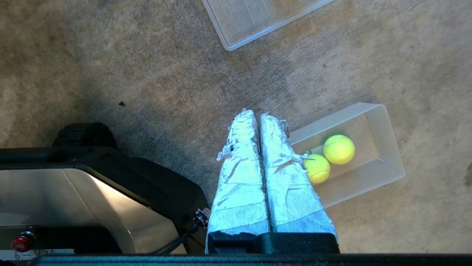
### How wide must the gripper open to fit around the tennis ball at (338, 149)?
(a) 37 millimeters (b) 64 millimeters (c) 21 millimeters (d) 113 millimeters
b

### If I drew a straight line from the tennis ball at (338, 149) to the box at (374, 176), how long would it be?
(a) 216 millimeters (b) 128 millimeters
b

